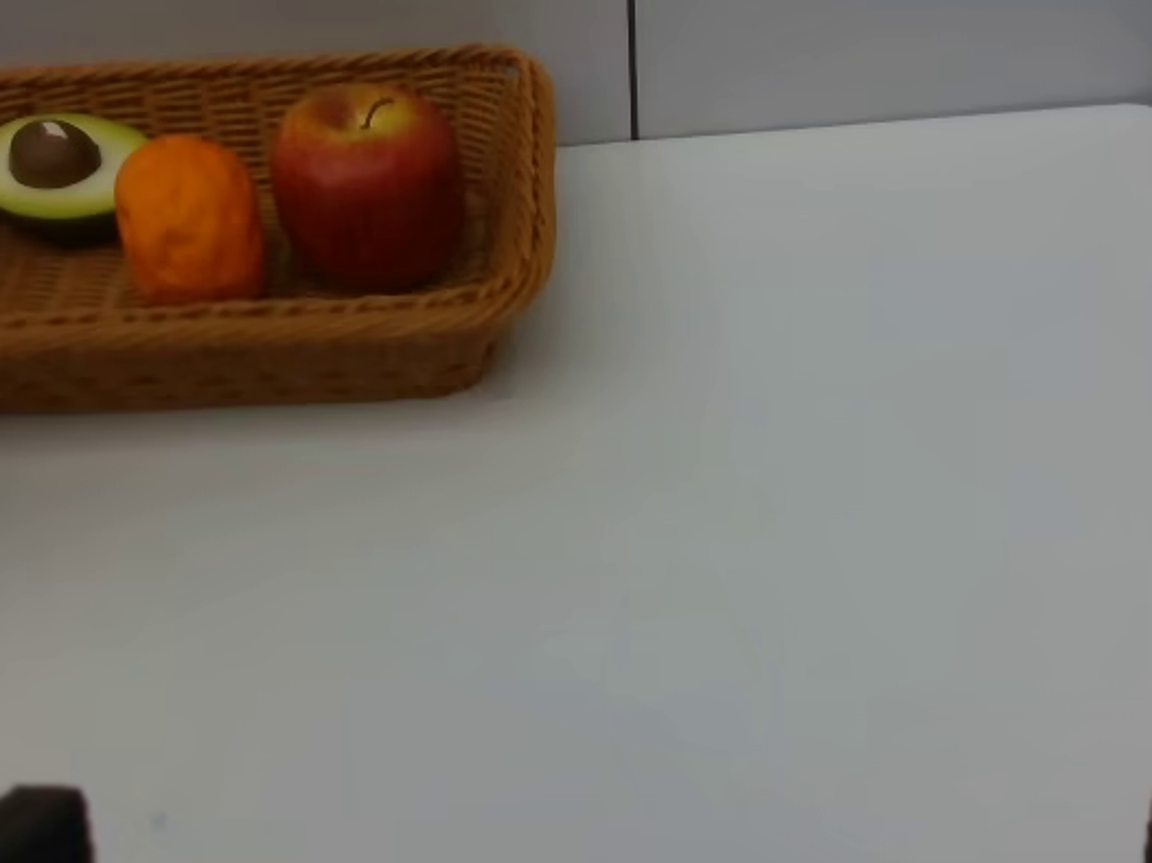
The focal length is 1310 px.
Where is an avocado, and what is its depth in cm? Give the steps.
Pixel: (44, 165)
Edges: (28, 229), (65, 114)
Size in the image = √((65 − 28)² + (229 − 114)²) = 121 px
Real size ≈ 5.4 cm
Distance = focal length × real size ÷ size in the image = 1310 × 5.4 ÷ 121 = 58.5 cm
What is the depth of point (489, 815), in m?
0.415
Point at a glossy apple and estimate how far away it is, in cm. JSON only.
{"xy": [371, 187], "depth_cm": 53.3}
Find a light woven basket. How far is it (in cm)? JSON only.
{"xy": [509, 242], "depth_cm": 54.0}
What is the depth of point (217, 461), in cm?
53.5
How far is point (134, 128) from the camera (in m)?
0.621
